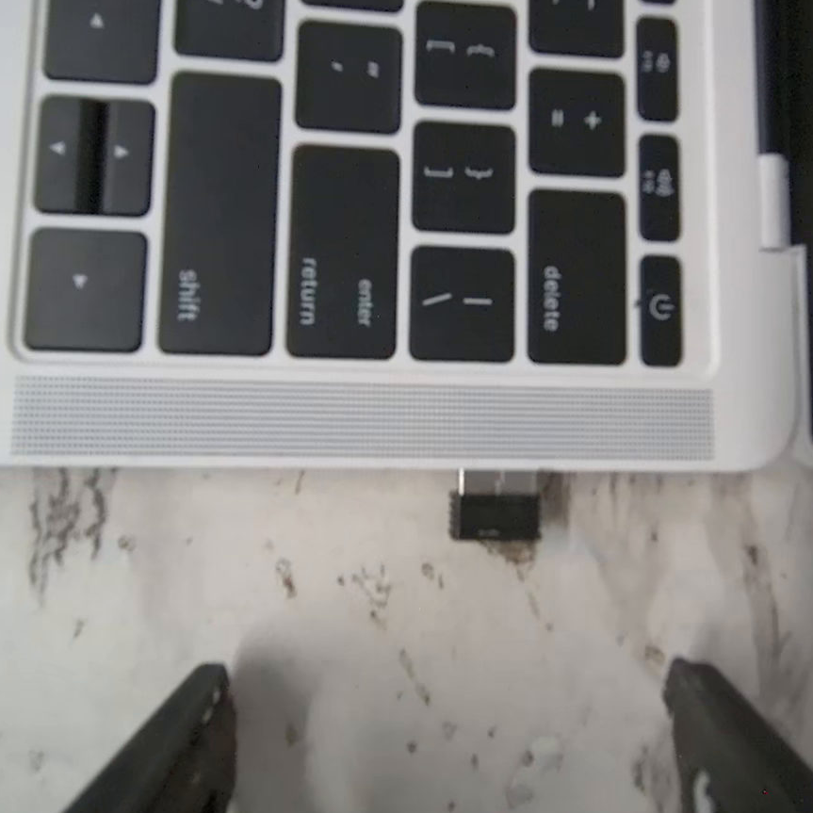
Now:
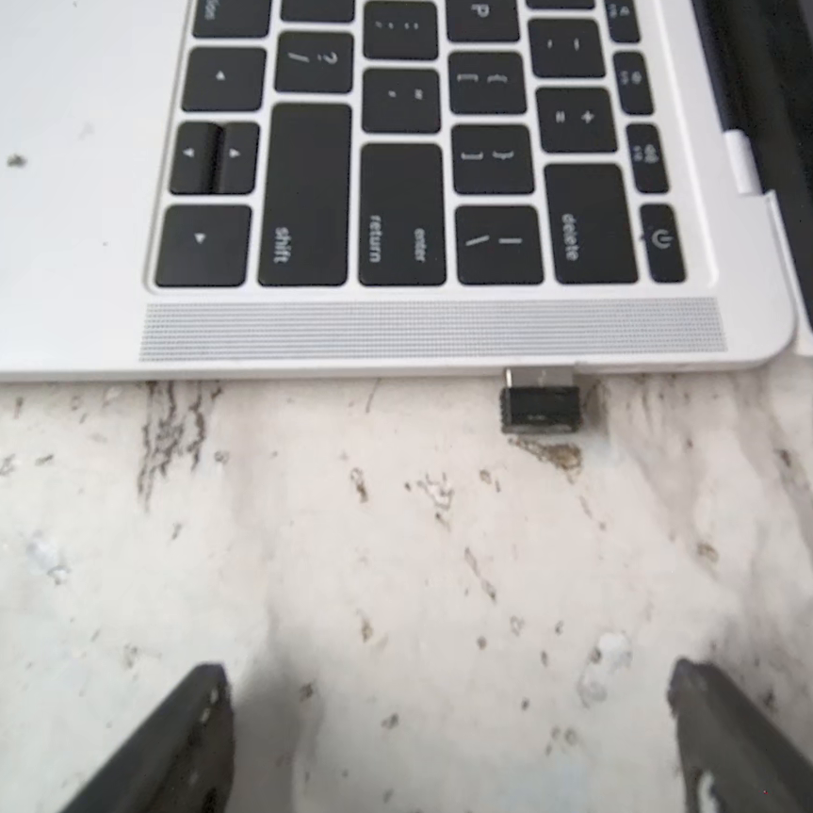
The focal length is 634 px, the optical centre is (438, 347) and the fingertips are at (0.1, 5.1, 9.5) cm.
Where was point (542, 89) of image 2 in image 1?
[538, 72]
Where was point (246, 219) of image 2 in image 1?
[140, 254]
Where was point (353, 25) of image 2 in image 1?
out of view
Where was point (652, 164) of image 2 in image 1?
[664, 198]
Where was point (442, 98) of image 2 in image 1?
[404, 78]
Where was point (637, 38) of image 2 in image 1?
out of view
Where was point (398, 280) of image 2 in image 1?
[335, 350]
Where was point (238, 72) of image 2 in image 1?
[122, 16]
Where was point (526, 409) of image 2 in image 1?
[477, 523]
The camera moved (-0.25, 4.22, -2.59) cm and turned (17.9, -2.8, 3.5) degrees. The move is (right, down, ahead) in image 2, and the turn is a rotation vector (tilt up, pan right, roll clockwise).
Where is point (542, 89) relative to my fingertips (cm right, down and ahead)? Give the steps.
In image 1: (538, 72)
Lens distortion: small
Without the rotation = (538, 72) rotated by (-17.9, 2.8, -3.5) degrees = (551, 278)
Parallax in y = 278 - 89 = 189 px
Pixels from centre = 278 - 347 = -69 px
Depth = (focal length * move down - pixels from centre * move ahead) / parallax = (634 * 4.22 - (-69) * (-2.59)) / 189 = (2675.48 - 178.71) / 189 = 2496.77 / 189 = 13.2 cm
Right of the camera ≈ 2.2 cm
Down from the camera ≈ -5.0 cm
From the fingertips = (right, down, depth) - fingertips = (2.2, -5.0, 13.2) - (0.1, 5.1, 9.5) = (2.1, -10.1, 3.7) cm
Between the fingers? no
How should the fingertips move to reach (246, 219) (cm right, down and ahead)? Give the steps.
In image 1: (140, 254)
Lens distortion: small
Without the rotation = (140, 254) rotated by (-17.9, 2.8, -3.5) degrees = (176, 471)
Parallax in y = 471 - 219 = 252 px
Pixels from centre = 471 - 347 = 124 px
Depth = (focal length * move down - pixels from centre * move ahead) / parallax = (634 * 4.22 - 124 * (-2.59)) / 252 = (2675.48 - (-321.16)) / 252 = 2996.64 / 252 = 11.9 cm
Right of the camera = (x - centre x) * depth / focal length = (246 - 438) * 11.9 / 634 = -3.6 cm
Down from the camera = (y - centre y) * depth / focal length = (219 - 347) * 11.9 / 634 = -2.4 cm
From the fingertips = (right, down, depth) - fingertips = (-3.6, -2.4, 11.9) - (0.1, 5.1, 9.5) = (-3.7, -7.5, 2.4) cm
Between the fingers? no
